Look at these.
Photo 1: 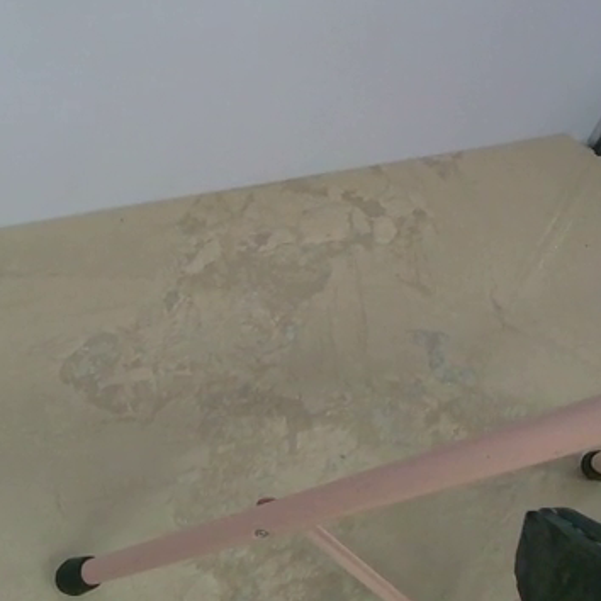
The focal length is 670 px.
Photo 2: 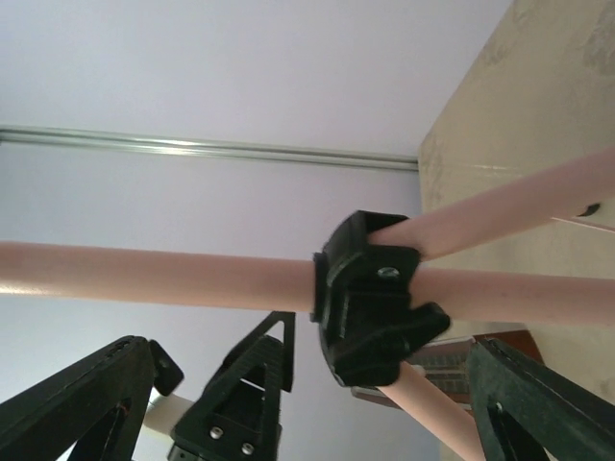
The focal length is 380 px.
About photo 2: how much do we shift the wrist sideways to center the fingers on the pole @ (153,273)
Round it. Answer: 2 inches left
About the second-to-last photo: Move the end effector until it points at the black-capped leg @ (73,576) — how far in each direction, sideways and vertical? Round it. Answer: 3 inches left, then 8 inches down
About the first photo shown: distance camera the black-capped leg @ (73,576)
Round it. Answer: roughly 14 inches
